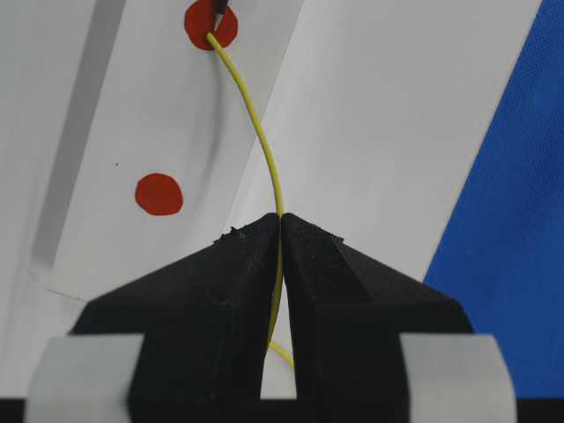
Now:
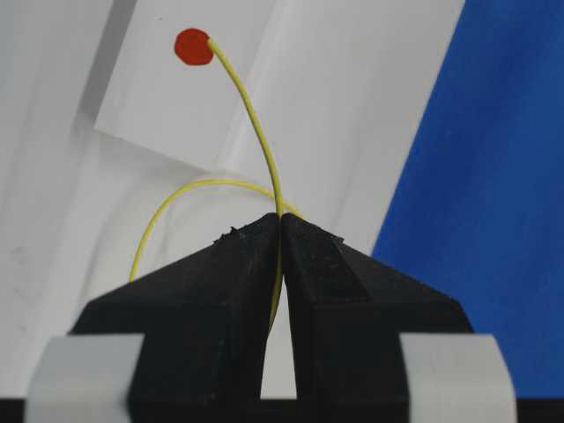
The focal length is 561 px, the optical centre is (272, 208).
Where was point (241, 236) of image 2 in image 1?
on the gripper
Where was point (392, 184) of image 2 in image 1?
hidden
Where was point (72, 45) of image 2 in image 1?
[19, 178]
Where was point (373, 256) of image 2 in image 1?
hidden
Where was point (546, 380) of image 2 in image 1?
out of view
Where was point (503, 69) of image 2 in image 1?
[545, 173]
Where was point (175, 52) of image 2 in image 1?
[137, 201]
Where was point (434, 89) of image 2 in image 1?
[458, 203]
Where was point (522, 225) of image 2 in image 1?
[555, 347]
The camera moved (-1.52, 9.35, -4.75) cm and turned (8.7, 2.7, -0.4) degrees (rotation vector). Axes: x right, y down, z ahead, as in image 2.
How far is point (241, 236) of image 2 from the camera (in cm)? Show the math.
Same point in image 1: it moves with the camera, so can't triangulate
Depth by eye: about 12.5 cm
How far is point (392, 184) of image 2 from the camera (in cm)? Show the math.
Same point in image 1: hidden, so can't triangulate
Depth by eye: about 28.1 cm
